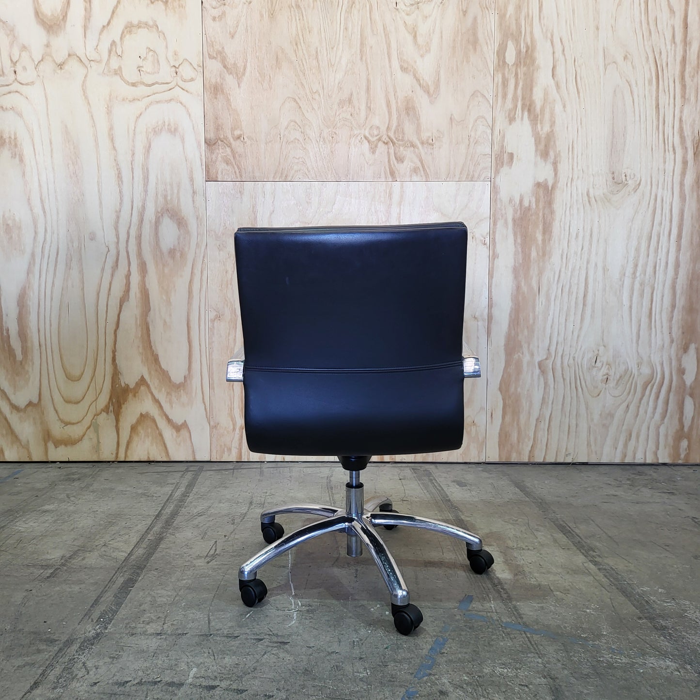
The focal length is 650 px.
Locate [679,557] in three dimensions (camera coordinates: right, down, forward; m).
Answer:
(0.97, 0.61, 1.92)

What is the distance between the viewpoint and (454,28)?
264cm

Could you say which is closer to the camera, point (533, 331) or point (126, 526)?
point (126, 526)

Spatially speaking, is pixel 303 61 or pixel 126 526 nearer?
pixel 126 526

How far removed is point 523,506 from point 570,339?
0.82 meters

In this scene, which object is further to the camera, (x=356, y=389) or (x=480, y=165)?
(x=480, y=165)

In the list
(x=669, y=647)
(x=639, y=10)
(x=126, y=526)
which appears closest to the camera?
(x=669, y=647)

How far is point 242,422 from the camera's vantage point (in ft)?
9.55

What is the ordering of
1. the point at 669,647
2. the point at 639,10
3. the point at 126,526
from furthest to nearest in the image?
the point at 639,10 > the point at 126,526 > the point at 669,647

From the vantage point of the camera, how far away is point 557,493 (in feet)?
8.17

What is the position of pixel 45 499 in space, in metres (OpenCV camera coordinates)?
(-1.13, 0.55, 2.42)

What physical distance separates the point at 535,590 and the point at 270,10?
234 cm

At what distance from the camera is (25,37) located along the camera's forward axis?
2.65 meters

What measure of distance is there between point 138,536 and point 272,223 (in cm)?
134

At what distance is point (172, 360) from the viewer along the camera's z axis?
2.81m

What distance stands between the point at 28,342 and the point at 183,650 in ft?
5.99

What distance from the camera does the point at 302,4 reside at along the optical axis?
8.63ft

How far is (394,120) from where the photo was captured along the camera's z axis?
106 inches

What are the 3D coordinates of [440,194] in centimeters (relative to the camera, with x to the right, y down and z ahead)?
(38, -65, 273)

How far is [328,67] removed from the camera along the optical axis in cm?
266

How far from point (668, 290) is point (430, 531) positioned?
1.52m

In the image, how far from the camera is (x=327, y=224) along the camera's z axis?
275cm

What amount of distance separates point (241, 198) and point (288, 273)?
1.41m
